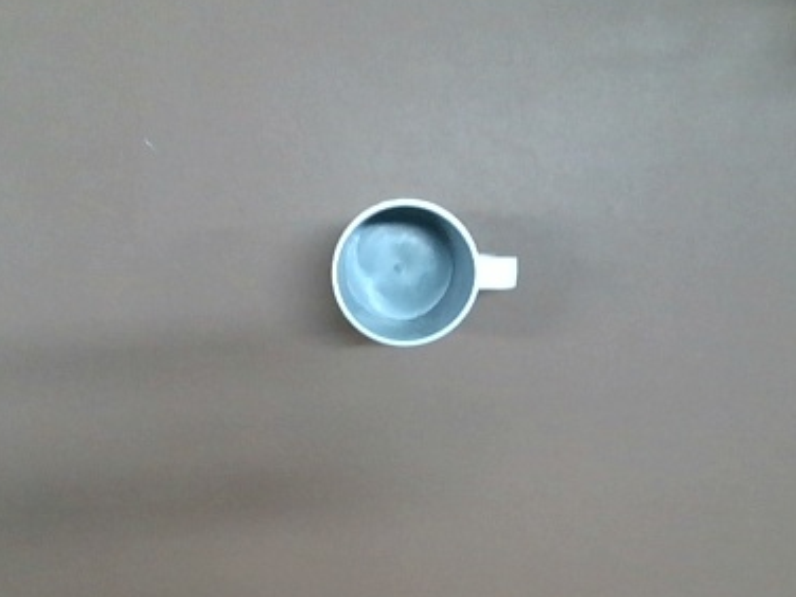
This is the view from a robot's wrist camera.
A gripper closing on the cup @ (409, 265) needs an opening of about 9.6 cm.
Judging by eye, the cup @ (409, 265) is 54.1 cm from the camera.
